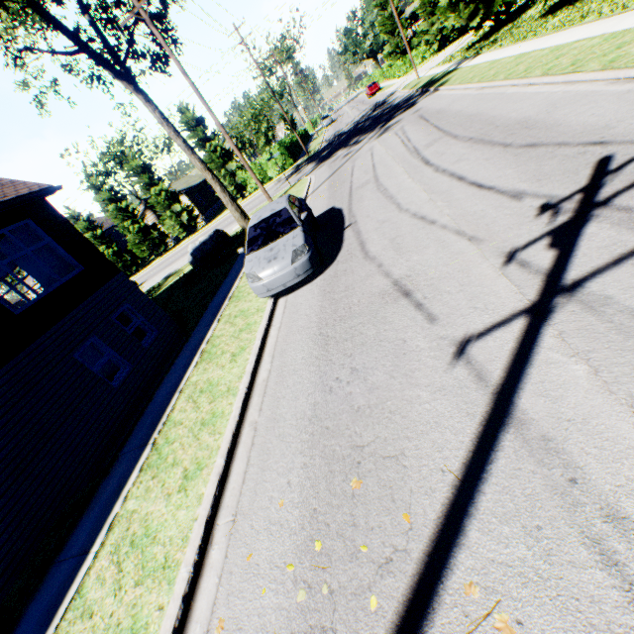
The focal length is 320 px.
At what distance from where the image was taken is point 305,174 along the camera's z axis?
23.4 meters

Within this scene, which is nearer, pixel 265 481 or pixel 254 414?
pixel 265 481

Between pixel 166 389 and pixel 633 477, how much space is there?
789cm

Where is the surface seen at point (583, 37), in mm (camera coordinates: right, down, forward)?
(8567, -8980, 10172)

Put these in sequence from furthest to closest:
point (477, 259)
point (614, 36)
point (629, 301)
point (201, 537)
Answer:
point (614, 36)
point (477, 259)
point (201, 537)
point (629, 301)

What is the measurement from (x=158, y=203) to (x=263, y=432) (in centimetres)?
4038

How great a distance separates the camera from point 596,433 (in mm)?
2453

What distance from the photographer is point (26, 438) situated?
25.8ft

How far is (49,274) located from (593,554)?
16559 millimetres

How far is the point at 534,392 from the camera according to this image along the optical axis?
2.93 meters

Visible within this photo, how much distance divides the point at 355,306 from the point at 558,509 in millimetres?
4040

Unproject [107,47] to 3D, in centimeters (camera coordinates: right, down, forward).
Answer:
(-1036, -1335, 1567)

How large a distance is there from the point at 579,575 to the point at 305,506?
2284mm

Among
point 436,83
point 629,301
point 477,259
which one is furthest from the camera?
point 436,83

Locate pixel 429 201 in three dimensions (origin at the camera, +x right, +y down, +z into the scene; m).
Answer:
(2.66, -2.73, 7.49)

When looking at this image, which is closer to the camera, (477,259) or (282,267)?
(477,259)

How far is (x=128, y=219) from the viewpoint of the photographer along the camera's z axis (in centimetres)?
3884

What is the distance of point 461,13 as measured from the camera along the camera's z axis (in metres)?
22.0

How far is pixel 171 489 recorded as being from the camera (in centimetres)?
464

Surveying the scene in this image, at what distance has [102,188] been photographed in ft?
121

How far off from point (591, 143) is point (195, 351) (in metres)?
9.39

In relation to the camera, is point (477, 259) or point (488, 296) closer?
point (488, 296)

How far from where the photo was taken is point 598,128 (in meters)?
5.78
